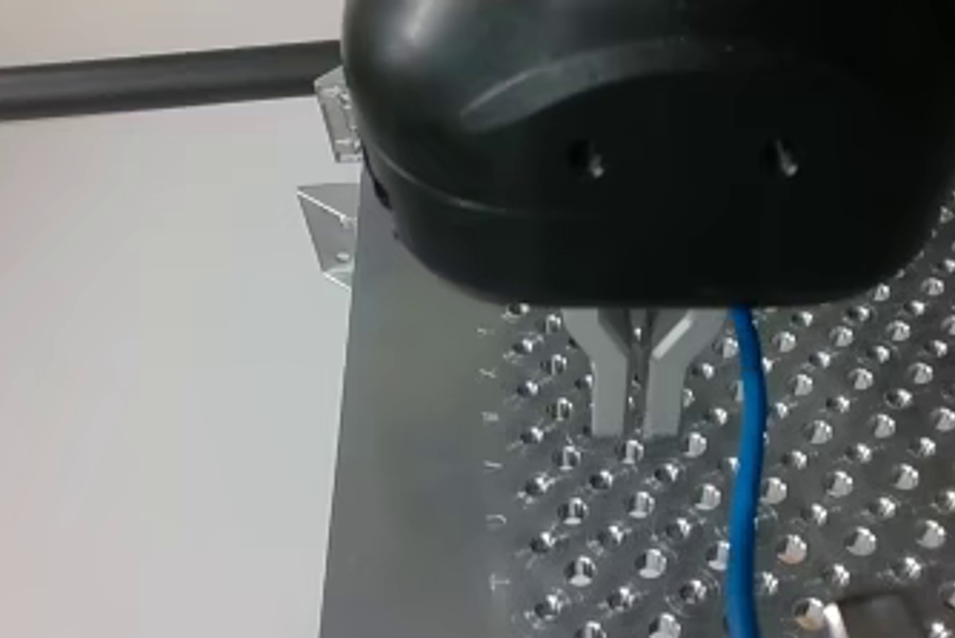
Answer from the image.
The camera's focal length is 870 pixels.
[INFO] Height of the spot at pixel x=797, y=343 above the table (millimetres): 0
